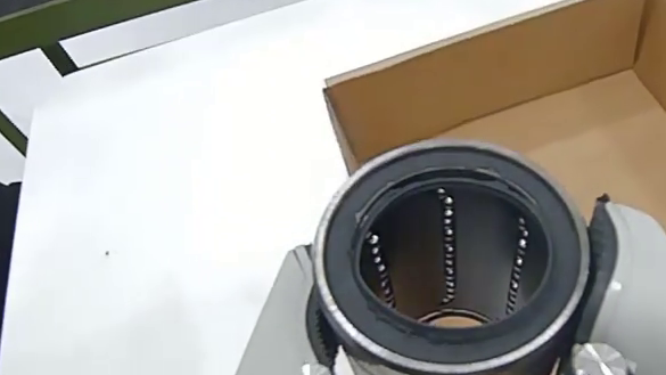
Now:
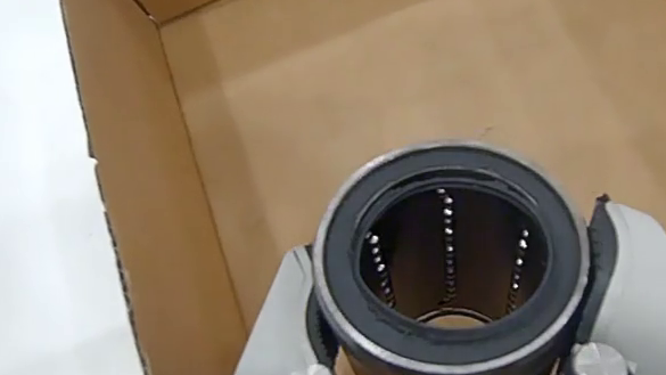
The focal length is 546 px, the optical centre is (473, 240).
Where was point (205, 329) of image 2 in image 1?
hidden
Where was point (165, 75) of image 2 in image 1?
hidden
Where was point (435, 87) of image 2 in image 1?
hidden
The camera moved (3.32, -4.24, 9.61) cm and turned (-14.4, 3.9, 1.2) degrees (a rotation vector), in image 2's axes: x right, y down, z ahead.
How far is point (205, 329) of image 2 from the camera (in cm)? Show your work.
Match in image 1: hidden, so can't triangulate
Depth by eye: about 15.9 cm
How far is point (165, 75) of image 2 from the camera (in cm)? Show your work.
Match in image 1: hidden, so can't triangulate
Depth by eye: about 21.4 cm
